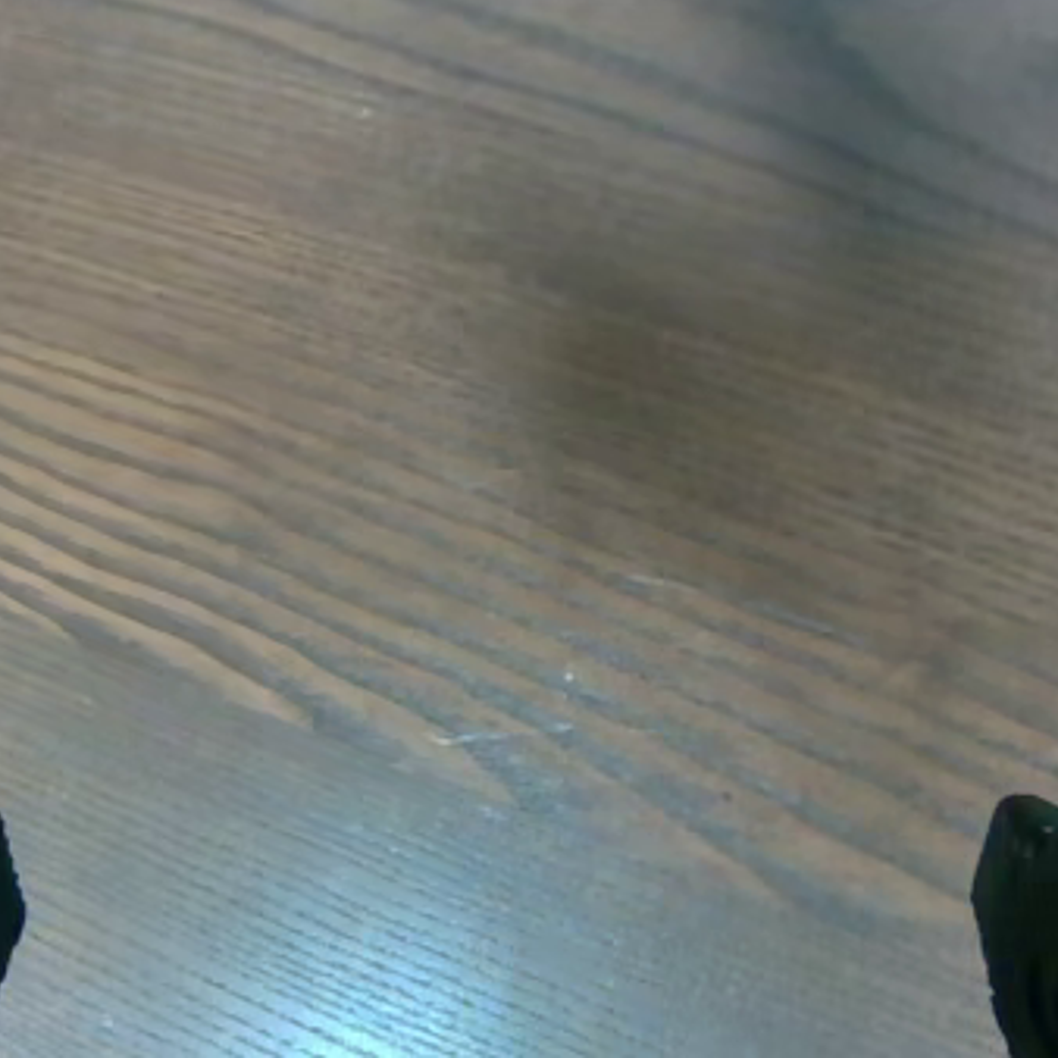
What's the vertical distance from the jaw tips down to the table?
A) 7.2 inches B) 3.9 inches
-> A
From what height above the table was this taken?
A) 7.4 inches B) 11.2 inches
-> B
